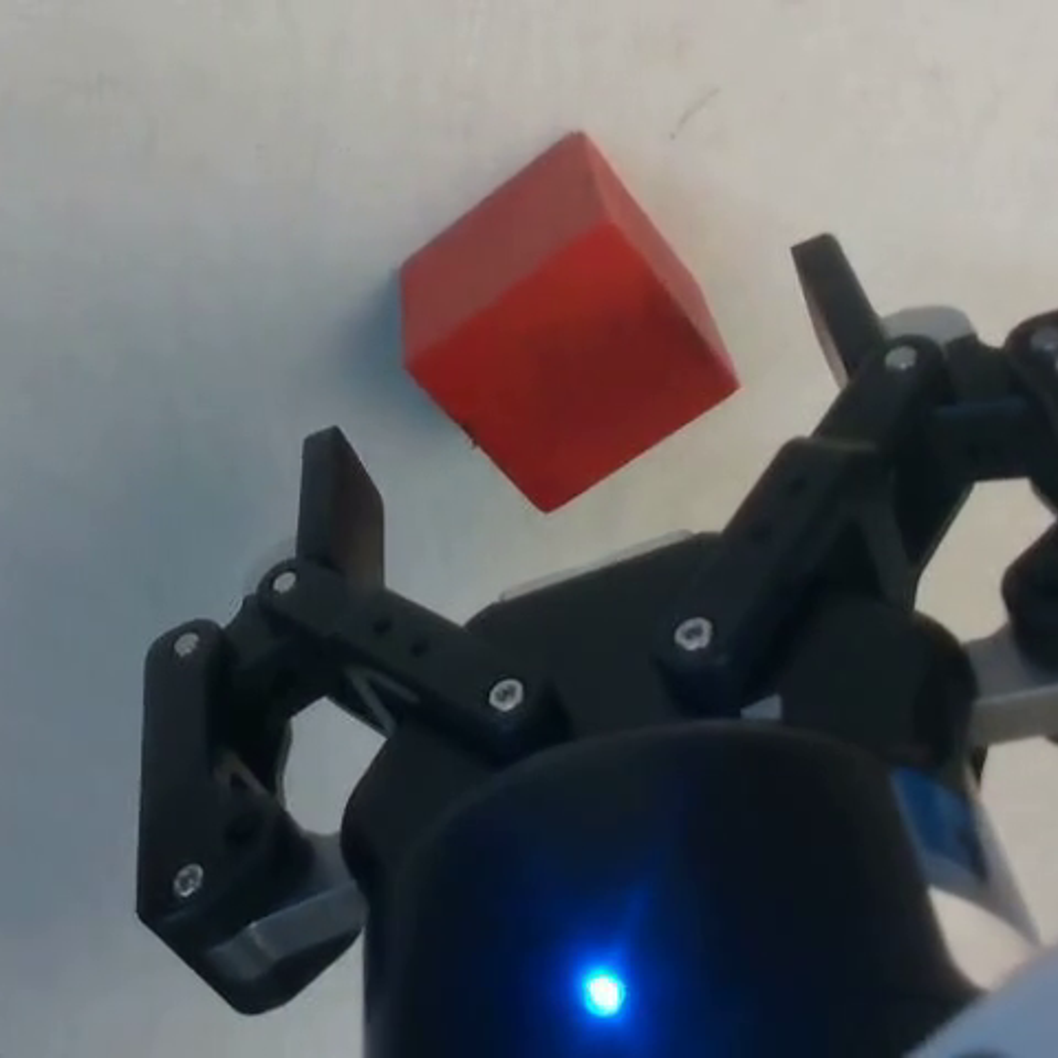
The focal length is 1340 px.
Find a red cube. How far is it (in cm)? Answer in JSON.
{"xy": [560, 331], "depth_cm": 26.0}
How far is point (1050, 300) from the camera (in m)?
0.313
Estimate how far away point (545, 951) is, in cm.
11.1
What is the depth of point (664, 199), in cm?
29.8
